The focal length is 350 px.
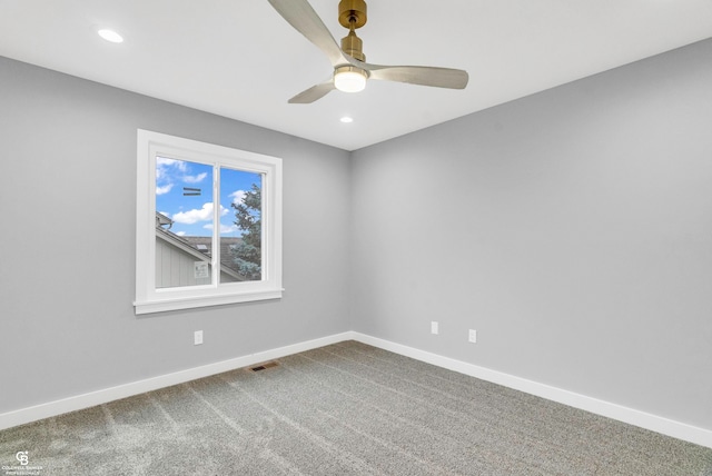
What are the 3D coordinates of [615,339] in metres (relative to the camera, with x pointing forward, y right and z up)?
(2.47, 1.85, -0.72)

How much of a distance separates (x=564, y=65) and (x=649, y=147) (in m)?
0.80

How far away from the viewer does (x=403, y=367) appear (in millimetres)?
3479

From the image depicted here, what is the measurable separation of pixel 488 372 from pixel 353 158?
292 centimetres

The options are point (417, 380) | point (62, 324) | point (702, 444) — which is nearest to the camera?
point (702, 444)

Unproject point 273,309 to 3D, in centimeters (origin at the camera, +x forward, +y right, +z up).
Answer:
(375, -90, -78)

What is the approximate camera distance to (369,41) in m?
2.12

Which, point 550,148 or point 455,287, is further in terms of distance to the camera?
point 455,287

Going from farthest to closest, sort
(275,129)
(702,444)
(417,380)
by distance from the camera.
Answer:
(275,129) > (417,380) > (702,444)

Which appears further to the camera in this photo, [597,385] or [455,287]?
[455,287]

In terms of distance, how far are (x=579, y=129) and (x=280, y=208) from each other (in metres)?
2.83

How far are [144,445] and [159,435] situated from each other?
0.11m

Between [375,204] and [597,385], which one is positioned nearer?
[597,385]

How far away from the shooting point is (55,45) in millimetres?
2188

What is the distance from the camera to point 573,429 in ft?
7.59

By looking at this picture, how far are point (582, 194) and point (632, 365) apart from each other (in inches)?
49.3

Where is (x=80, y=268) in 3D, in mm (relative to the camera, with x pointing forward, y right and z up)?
(2609, -2070, -230)

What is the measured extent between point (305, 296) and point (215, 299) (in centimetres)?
106

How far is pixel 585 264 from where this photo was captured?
262 centimetres

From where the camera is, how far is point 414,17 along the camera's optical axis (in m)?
1.91

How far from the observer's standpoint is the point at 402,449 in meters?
2.09

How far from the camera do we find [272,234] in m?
3.78

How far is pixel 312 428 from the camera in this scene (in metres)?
2.33
